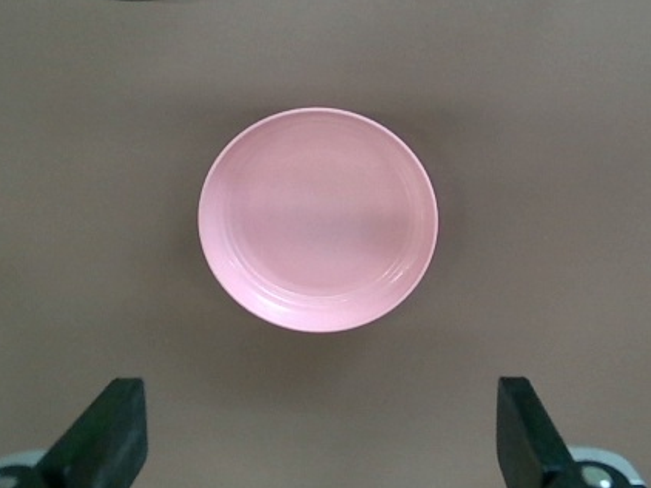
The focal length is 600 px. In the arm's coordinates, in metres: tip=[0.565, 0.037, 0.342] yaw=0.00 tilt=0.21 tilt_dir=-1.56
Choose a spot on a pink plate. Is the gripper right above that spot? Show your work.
Pink plate: at (320, 215)
Where the gripper would land: (346, 121)
Error right in the image ≈ -0.025 m
Error up in the image ≈ -0.086 m
Image right, in the arm's axes = (cos(yaw), sin(yaw)) = (cos(0.00), sin(0.00)) = (1.000, 0.000)
Image up, in the arm's axes = (-sin(yaw), cos(yaw)) = (0.000, 1.000)
Move = error right · image right + error up · image up = -0.025 · (1.000, 0.000) + (-0.086) · (0.000, 1.000) = (-0.025, -0.086) m
Goal = tip + move = (0.565, 0.037) + (-0.025, -0.086) = (0.540, -0.049) m
Length of the move = √((-0.025)² + (-0.086)²) = 0.090 m
Lined up (within 0.02 m)? 0.090 ≥ 0.02, so no
